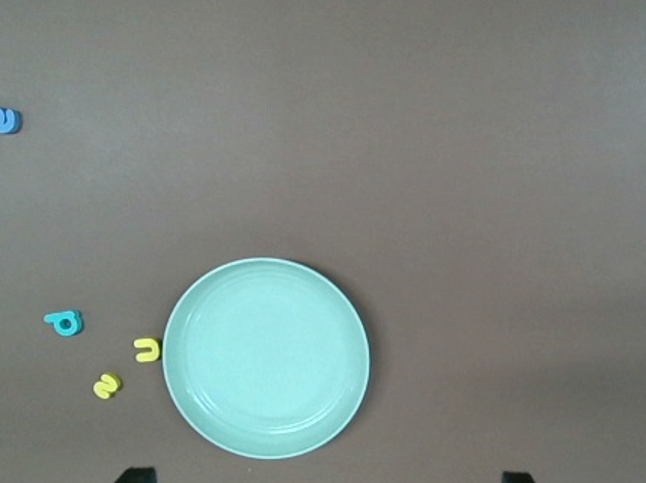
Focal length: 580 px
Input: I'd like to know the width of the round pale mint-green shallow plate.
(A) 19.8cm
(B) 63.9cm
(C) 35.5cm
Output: A
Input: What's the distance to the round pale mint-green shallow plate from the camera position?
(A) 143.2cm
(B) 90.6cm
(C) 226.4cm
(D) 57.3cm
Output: D
